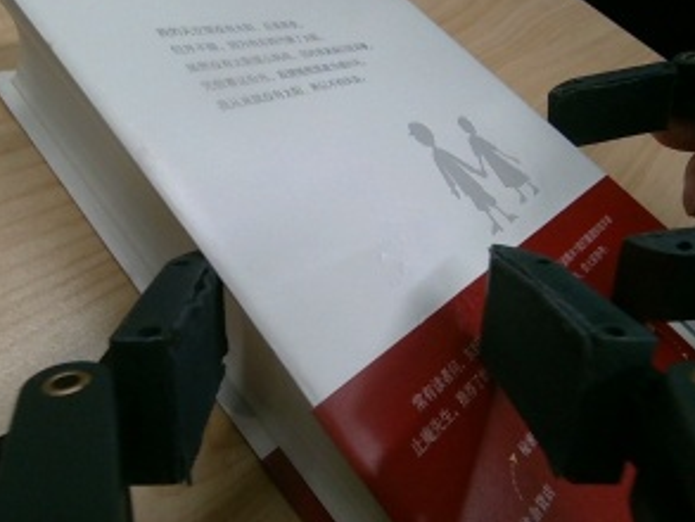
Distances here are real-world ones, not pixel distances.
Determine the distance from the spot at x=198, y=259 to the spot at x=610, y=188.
14.2 cm
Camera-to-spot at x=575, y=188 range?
16.5 cm
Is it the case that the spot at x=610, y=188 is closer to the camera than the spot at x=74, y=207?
no
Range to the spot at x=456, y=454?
8.6 cm
